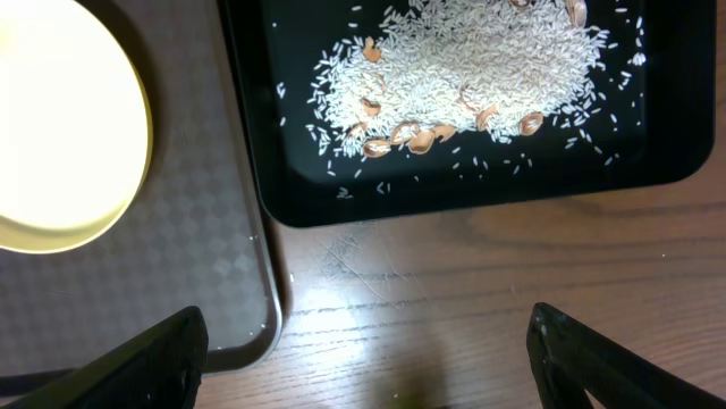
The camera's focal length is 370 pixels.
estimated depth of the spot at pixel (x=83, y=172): 27.7 cm.
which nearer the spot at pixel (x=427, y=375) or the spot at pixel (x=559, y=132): The spot at pixel (x=559, y=132).
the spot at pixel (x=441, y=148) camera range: 26.0 cm.
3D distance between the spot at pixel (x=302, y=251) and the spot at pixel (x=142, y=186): 13.1 cm.
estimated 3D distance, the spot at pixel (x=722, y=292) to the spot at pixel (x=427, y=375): 22.7 cm.
